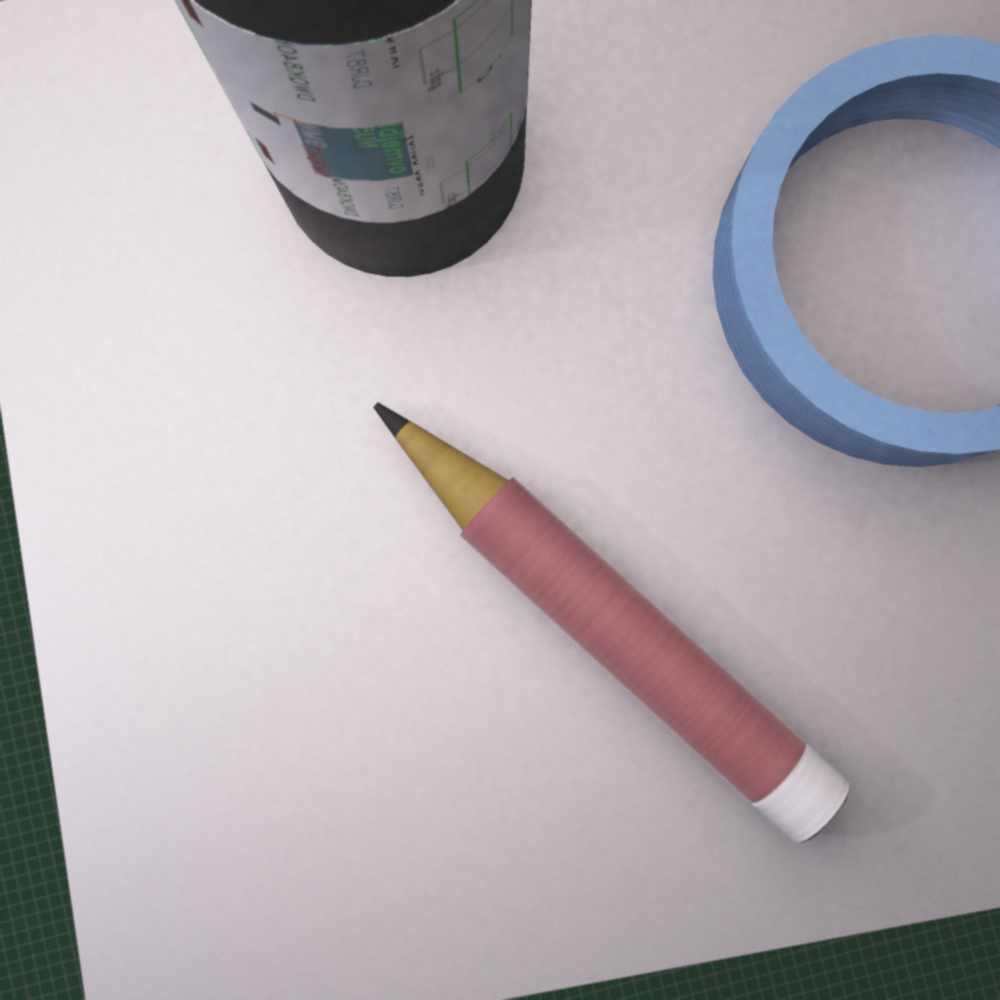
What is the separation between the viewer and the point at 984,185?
279 mm

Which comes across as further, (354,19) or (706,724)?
(706,724)

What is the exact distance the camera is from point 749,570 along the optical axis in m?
0.270

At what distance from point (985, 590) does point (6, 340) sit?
23.8cm

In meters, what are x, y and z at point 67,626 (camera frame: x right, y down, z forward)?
(-0.101, 0.029, 0.270)

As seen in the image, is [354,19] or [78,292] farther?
[78,292]

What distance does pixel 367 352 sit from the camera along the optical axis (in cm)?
27.6

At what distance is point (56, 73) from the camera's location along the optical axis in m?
0.282

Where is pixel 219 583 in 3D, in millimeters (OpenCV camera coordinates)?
(-66, 20, 271)

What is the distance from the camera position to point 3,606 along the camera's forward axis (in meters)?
1.534

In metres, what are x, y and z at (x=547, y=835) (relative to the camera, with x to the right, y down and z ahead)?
(0.011, 0.077, 0.265)

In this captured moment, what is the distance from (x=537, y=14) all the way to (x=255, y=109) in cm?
11.4

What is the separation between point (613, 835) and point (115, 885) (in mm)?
114

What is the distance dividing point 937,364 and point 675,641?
9.3 centimetres

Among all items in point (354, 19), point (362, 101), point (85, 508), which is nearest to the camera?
point (354, 19)

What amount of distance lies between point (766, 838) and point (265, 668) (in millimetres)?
122

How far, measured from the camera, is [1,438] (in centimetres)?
155.4

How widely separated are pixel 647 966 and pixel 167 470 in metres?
0.159

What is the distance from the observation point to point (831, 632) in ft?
0.882

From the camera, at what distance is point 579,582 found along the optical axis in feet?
0.827

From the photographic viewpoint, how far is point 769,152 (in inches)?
10.03

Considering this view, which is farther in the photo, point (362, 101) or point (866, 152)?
point (866, 152)

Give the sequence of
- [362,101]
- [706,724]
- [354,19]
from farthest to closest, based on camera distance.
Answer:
[706,724]
[362,101]
[354,19]
